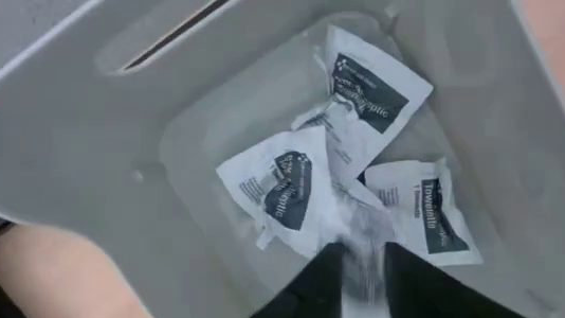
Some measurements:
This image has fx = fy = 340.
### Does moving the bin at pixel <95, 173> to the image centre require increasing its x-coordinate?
Yes

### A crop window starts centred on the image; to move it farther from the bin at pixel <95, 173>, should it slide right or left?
Right

